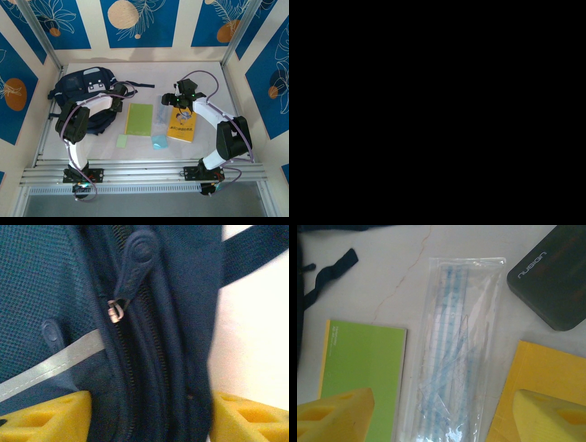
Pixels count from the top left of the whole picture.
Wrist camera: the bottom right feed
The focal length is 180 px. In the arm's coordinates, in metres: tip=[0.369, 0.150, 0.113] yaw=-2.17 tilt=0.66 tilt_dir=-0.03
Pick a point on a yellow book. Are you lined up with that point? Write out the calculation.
Yellow book: at (536, 369)
Going straight down, the gripper lands at: (478, 372)
Error right in the image ≈ 0.053 m
Error up in the image ≈ 0.007 m
Image right, in the arm's axes = (cos(yaw), sin(yaw)) = (cos(-2.17), sin(-2.17)) = (-0.564, -0.826)
Image up, in the arm's axes = (-sin(yaw), cos(yaw)) = (0.826, -0.564)
Move = error right × image right + error up × image up = 0.053 × (-0.564, -0.826) + 0.007 × (0.826, -0.564) = (-0.024, -0.048) m
Goal = tip + move = (0.369, 0.150) + (-0.024, -0.048) = (0.345, 0.102) m
Distance to move = √((-0.024)² + (-0.048)²) = 0.054 m
Lined up (within 0.02 m)? 0.054 ≥ 0.02, so no
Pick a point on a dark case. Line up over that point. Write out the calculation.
Dark case: at (552, 274)
Going straight down, the gripper lands at: (478, 372)
Error right in the image ≈ 0.065 m
Error up in the image ≈ 0.084 m
Image right, in the arm's axes = (cos(yaw), sin(yaw)) = (cos(-2.17), sin(-2.17)) = (-0.564, -0.826)
Image up, in the arm's axes = (-sin(yaw), cos(yaw)) = (0.826, -0.564)
Move = error right × image right + error up × image up = 0.065 × (-0.564, -0.826) + 0.084 × (0.826, -0.564) = (0.033, -0.101) m
Goal = tip + move = (0.369, 0.150) + (0.033, -0.101) = (0.402, 0.049) m
Distance to move = √(0.033² + (-0.101)²) = 0.106 m
Lined up before the move (within 0.02 m)? 0.106 ≥ 0.02, so no
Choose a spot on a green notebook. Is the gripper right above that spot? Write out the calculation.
Green notebook: at (364, 360)
Going straight down, the gripper lands at: (478, 372)
Error right in the image ≈ -0.150 m
Error up in the image ≈ 0.007 m
Image right, in the arm's axes = (cos(yaw), sin(yaw)) = (cos(-2.17), sin(-2.17)) = (-0.564, -0.826)
Image up, in the arm's axes = (-sin(yaw), cos(yaw)) = (0.826, -0.564)
Move = error right × image right + error up × image up = -0.150 × (-0.564, -0.826) + 0.007 × (0.826, -0.564) = (0.090, 0.120) m
Goal = tip + move = (0.369, 0.150) + (0.090, 0.120) = (0.459, 0.270) m
Distance to move = √(0.090² + 0.120²) = 0.150 m
Lined up (within 0.02 m)? 0.150 ≥ 0.02, so no
